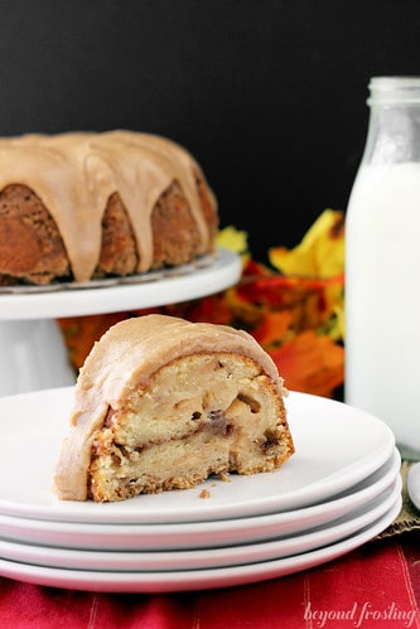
**Teleop here, how wide is the slice of cake at 170,410 so I can set the jaws?**
Around 10 centimetres across.

